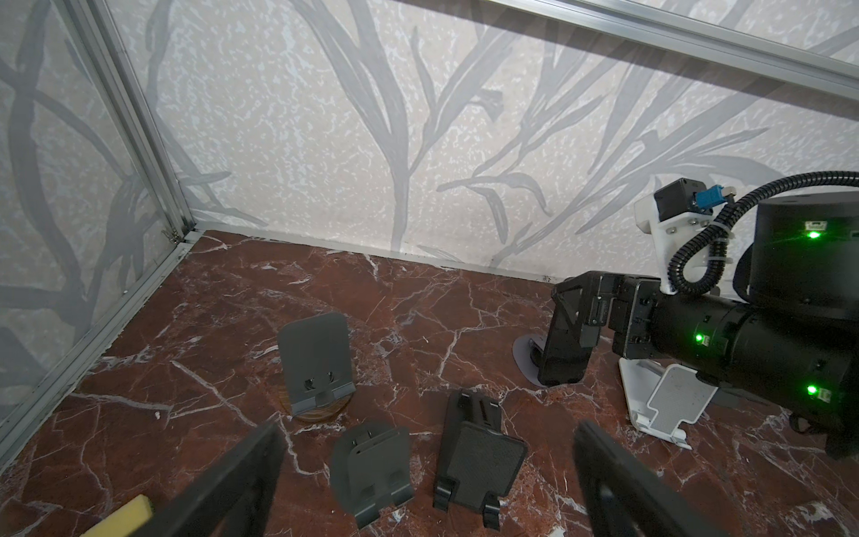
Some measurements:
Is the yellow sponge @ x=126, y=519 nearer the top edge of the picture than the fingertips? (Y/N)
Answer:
N
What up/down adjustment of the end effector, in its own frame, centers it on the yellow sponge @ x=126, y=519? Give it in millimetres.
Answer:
208 mm down
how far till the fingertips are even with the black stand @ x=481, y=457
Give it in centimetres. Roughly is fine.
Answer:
12 cm
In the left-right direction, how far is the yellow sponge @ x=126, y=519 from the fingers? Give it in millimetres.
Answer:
256 mm to the left
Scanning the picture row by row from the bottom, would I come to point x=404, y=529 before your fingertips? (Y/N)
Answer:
Y
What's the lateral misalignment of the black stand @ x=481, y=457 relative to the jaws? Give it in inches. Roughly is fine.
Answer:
2 in to the right
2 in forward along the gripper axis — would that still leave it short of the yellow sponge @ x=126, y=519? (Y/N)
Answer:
Y
